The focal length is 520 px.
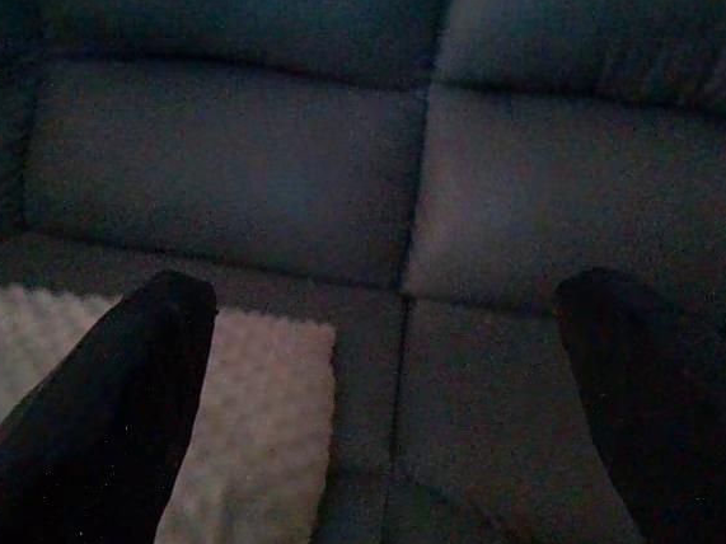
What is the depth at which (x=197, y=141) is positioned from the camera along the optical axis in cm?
62.4

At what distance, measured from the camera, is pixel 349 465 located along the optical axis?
15.85 inches

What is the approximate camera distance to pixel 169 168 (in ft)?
2.065

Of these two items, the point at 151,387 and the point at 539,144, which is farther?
the point at 539,144

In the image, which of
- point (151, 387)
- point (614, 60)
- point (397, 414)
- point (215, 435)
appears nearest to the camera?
point (151, 387)

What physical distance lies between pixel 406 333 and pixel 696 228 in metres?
0.349

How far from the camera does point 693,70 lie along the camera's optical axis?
1.852 ft

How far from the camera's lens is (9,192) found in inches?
26.11

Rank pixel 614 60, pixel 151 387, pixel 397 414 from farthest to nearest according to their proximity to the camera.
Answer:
pixel 614 60
pixel 397 414
pixel 151 387

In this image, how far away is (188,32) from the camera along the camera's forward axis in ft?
2.005

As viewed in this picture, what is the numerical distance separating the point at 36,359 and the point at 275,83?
404 mm

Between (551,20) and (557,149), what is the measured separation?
139 millimetres

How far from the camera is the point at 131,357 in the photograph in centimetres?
6.6

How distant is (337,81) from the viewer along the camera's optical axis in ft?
2.032

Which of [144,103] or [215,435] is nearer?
[215,435]

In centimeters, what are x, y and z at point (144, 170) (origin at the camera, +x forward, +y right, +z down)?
(63.3, -27.6, -12.7)

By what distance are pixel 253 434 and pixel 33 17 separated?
0.616 m

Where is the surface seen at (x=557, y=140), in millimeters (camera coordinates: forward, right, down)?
(587, 222, -151)

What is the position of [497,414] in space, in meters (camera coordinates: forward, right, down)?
(0.466, 0.120, 0.128)

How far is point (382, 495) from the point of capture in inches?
15.19

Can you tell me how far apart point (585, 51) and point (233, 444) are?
54.1cm

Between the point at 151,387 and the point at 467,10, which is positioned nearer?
the point at 151,387

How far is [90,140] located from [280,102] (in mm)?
250
